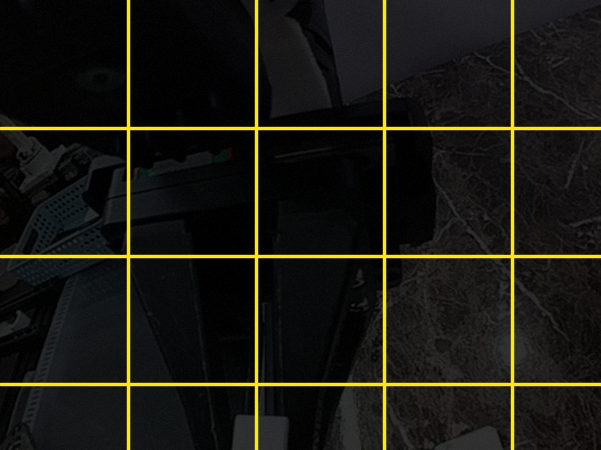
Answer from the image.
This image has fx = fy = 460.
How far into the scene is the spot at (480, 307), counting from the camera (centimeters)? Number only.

41.5

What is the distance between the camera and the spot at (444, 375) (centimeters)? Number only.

38.4

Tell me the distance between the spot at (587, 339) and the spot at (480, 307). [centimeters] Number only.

11.0

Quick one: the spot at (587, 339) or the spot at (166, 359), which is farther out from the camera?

spot at (587, 339)

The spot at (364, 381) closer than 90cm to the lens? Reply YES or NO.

YES

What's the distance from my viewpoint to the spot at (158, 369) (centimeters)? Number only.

54.0

